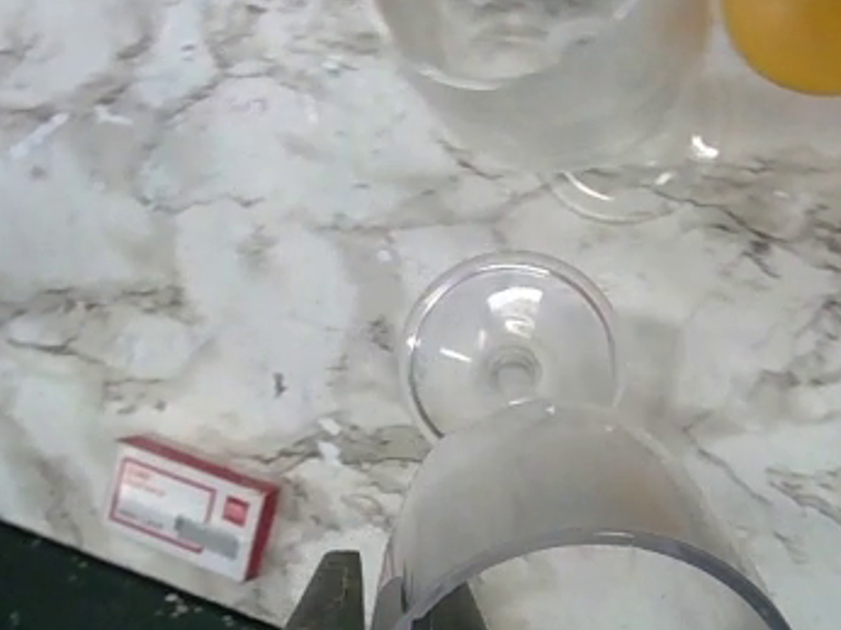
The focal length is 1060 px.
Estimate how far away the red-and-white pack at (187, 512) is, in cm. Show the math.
Real span ≈ 4.0 cm
Edges: (172, 552), (209, 460)
Span in pixels = √((209 - 172)² + (552 - 460)²) = 99 px
Depth = focal length × real span / span in pixels = 1060 × 4.0 / 99 = 42.8 cm
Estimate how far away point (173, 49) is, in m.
0.41
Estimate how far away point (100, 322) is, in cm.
43.0
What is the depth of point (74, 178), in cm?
42.7
